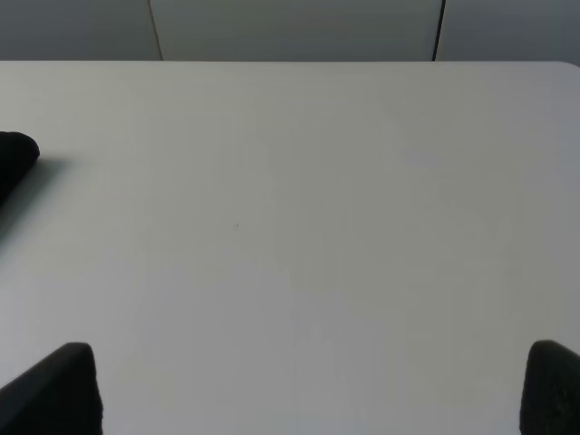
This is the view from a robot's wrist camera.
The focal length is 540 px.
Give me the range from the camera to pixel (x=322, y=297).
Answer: about 42.3cm
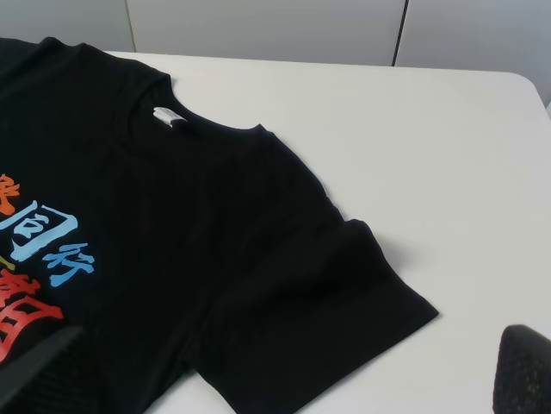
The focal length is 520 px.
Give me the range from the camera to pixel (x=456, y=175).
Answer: about 52.6cm
